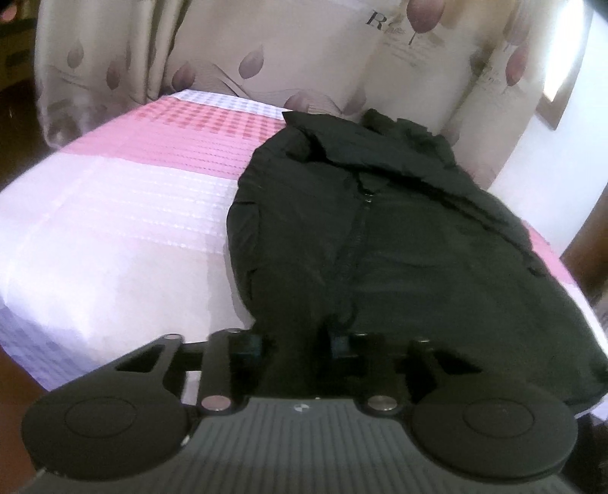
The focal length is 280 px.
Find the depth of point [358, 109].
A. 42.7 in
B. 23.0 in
B.
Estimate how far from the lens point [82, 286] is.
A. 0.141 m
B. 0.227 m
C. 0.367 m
A.
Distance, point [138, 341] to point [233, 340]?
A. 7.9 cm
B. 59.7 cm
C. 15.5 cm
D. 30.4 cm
A.
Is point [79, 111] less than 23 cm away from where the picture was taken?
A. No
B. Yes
A.
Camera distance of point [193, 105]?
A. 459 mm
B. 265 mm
A.
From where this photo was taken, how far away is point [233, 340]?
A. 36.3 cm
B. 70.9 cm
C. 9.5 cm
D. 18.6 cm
C.
